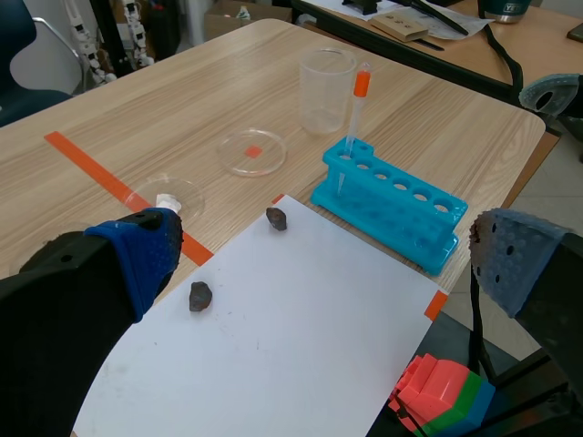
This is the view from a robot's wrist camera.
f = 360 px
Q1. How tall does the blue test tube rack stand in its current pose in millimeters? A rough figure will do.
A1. ~73 mm

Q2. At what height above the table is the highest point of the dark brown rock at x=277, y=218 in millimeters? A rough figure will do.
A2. ~19 mm

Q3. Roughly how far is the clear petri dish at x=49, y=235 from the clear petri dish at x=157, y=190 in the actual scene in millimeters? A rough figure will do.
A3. ~121 mm

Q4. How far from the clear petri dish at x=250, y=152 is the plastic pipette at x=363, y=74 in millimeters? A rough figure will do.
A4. ~206 mm

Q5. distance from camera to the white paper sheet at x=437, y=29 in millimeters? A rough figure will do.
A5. ~830 mm

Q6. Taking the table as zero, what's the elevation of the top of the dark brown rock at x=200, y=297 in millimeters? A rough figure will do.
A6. ~20 mm

